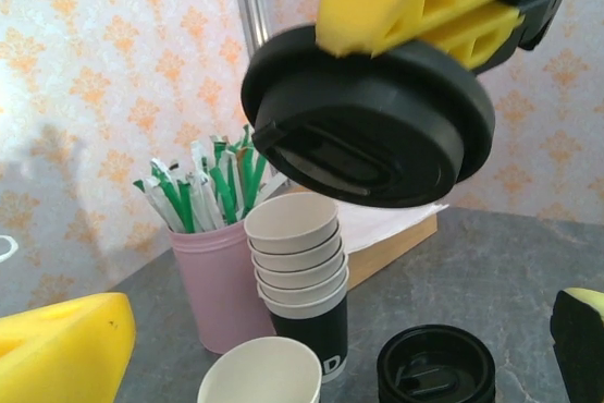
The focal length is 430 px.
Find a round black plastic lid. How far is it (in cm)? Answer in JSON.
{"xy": [366, 126], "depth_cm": 12.2}
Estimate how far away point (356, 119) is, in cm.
12.0
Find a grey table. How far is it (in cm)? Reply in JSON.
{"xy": [578, 265], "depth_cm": 54.5}
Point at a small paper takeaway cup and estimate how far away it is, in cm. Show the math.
Pixel: (259, 389)
Edges: (205, 376), (321, 376)
Apparent size = 321 − 205 = 116 px
True size ≈ 8.6 cm
Depth = focal length × true size ÷ apparent size = 430 × 8.6 ÷ 116 = 31.9 cm
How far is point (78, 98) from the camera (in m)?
0.591
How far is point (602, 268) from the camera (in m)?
0.532
